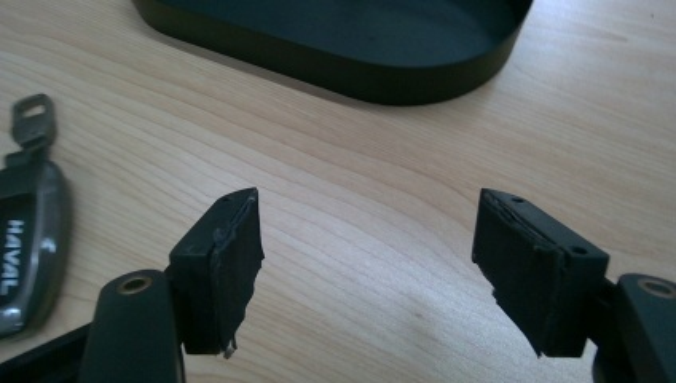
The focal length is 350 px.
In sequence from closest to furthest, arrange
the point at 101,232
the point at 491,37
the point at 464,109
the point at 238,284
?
the point at 238,284 < the point at 101,232 < the point at 464,109 < the point at 491,37

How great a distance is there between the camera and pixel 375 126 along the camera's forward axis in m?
0.20

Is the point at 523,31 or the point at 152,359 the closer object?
the point at 152,359

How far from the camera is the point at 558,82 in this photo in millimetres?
204

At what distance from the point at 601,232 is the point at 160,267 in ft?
0.68

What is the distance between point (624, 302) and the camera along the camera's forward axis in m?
0.06

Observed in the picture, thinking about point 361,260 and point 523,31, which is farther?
point 523,31

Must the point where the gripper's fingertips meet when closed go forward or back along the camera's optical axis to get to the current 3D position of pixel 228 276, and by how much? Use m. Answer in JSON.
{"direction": "back", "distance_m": 0.040}

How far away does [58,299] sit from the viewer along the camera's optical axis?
161 millimetres

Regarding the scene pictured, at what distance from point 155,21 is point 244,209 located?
224 millimetres

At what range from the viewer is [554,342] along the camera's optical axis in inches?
2.75

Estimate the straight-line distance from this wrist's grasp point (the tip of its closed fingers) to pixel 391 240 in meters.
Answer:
0.06

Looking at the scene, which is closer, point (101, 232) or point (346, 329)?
point (346, 329)

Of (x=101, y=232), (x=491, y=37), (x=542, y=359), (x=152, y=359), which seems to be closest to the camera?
(x=152, y=359)

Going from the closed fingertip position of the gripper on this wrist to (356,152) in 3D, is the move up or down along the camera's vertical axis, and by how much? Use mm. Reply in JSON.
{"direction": "up", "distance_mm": 28}

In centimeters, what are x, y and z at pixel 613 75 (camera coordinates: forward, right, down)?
(20.4, 16.3, -6.8)

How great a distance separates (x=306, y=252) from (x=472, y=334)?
0.08m

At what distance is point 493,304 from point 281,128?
141 millimetres

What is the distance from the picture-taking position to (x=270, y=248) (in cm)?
16.7

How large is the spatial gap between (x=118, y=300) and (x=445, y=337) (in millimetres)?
124

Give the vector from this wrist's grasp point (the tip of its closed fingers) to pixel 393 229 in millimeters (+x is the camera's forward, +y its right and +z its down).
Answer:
(55, 18, 12)

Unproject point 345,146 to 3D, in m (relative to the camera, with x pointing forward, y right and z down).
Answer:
(0.192, 0.004, -0.025)

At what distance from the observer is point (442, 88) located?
0.626ft

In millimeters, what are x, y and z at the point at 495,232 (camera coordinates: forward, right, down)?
(87, 40, 10)

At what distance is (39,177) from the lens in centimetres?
17.2

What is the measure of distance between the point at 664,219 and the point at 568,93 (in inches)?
3.24

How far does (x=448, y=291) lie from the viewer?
0.498 feet
